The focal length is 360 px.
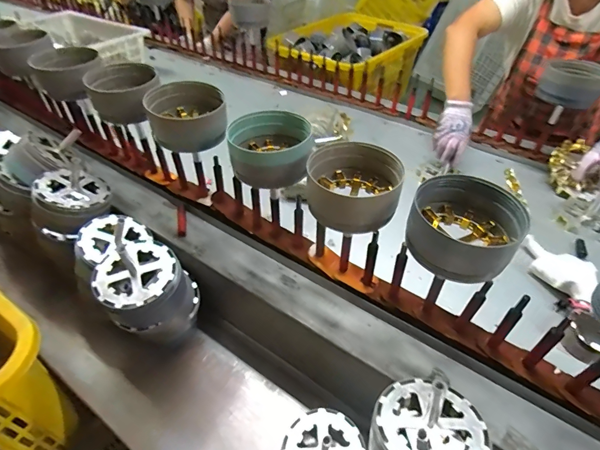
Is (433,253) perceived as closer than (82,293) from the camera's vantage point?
Yes

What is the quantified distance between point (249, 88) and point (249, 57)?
0.16 metres

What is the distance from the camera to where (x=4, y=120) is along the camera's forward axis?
1222 mm

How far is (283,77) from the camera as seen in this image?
52.02 inches

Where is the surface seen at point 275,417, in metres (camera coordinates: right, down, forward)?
(-0.044, 0.352, 0.657)

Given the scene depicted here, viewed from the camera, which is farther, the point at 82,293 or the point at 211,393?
the point at 82,293

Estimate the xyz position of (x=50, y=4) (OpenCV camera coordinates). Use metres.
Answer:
(-1.367, -1.211, 2.025)

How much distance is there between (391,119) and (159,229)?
2.544 feet

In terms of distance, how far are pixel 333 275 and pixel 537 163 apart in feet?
2.30

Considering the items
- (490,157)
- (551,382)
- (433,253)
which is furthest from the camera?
(490,157)

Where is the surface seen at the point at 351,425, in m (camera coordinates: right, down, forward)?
(0.086, 0.330, 0.588)

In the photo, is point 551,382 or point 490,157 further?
point 490,157

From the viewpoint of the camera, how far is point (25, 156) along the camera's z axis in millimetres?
788

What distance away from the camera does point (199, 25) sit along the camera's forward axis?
79.34 inches

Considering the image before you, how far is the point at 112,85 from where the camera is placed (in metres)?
0.77

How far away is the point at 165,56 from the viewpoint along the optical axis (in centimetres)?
162.3

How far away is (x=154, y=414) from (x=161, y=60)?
4.670 feet

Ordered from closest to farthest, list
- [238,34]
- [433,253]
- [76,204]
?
[433,253], [76,204], [238,34]

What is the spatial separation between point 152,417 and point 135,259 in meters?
0.31

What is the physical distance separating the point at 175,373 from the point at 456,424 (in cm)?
53.6

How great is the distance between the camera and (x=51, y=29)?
4.902 ft

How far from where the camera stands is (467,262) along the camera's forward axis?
433mm

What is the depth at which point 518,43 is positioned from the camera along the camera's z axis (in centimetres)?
98.7
